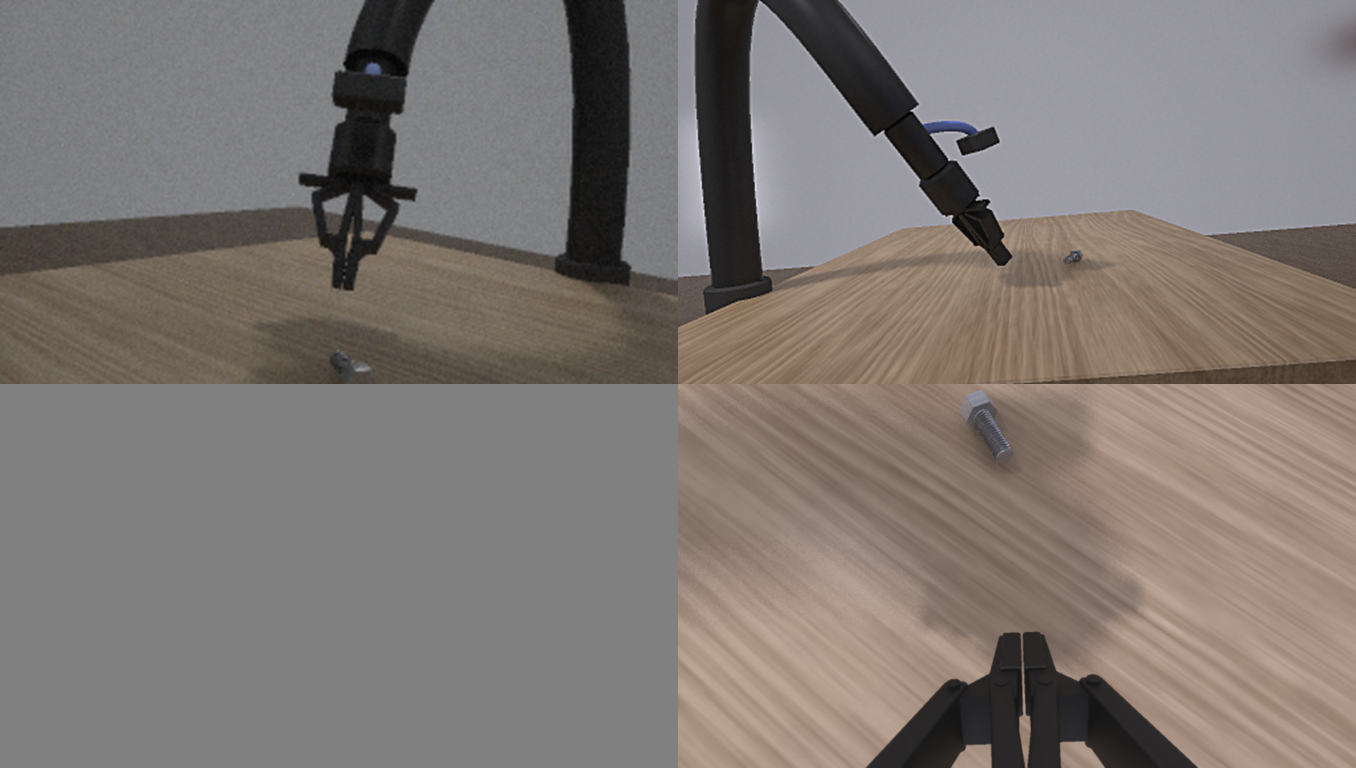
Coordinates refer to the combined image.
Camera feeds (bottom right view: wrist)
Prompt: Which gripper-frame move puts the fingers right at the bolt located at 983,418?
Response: That's 2.3 cm to the left, 10.8 cm up and 9.4 cm forward.

